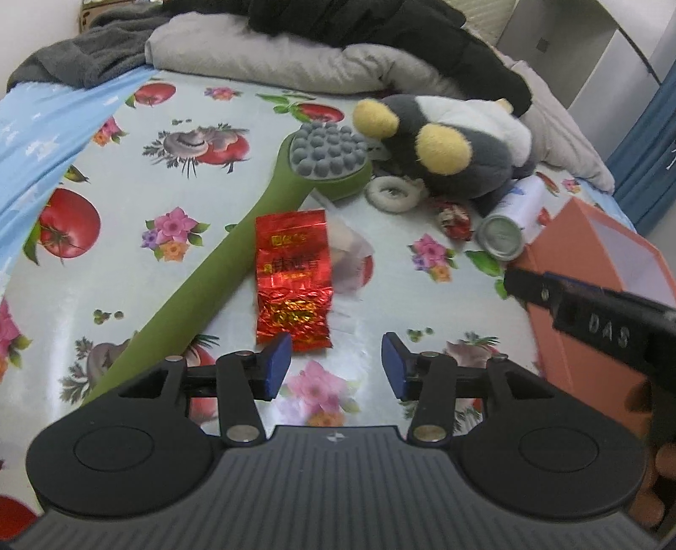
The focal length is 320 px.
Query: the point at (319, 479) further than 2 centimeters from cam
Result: Yes
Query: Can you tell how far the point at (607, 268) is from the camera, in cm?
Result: About 21.3 centimeters from the camera.
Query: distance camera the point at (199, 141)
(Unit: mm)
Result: Approximately 322 millimeters.
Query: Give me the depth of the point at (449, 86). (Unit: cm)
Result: Roughly 47.3 centimeters from the viewpoint.
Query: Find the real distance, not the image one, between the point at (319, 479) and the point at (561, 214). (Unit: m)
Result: It comes to 0.358 meters.
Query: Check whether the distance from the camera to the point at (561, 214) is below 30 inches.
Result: Yes
